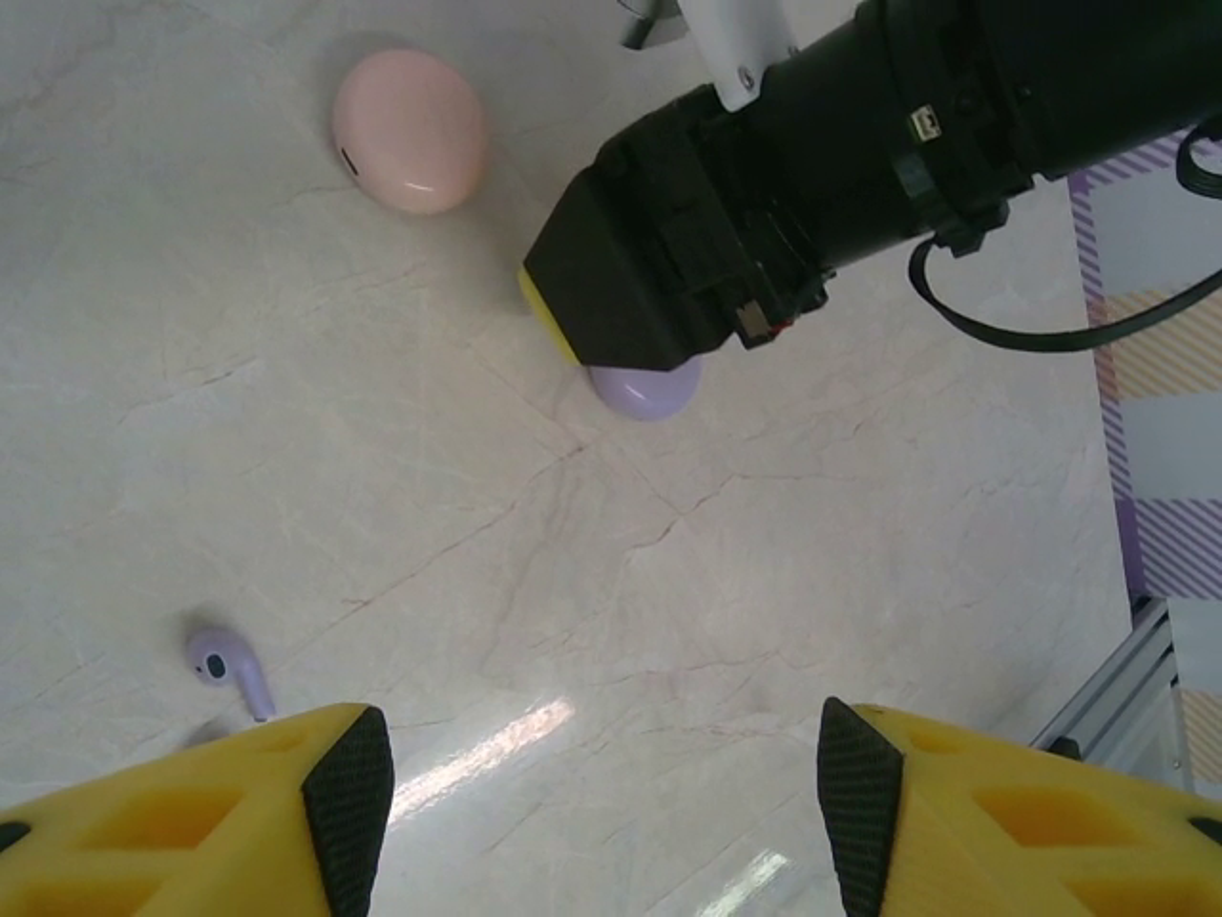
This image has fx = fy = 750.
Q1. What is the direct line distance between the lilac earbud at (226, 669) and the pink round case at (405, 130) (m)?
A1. 0.164 m

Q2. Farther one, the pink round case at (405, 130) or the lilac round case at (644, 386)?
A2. the lilac round case

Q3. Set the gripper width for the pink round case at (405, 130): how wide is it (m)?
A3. 0.048 m

